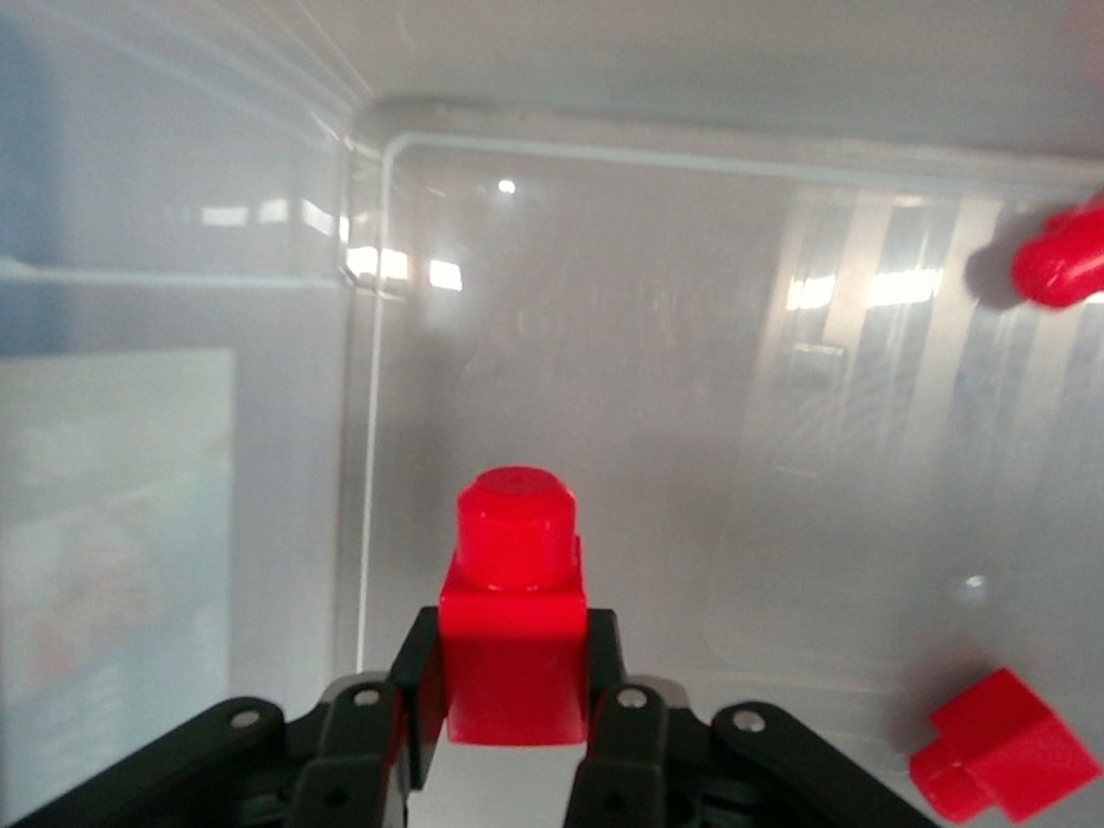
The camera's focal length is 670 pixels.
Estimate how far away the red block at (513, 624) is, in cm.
14.4
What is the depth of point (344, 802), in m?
0.086
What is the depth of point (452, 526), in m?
0.276
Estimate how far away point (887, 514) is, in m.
0.259
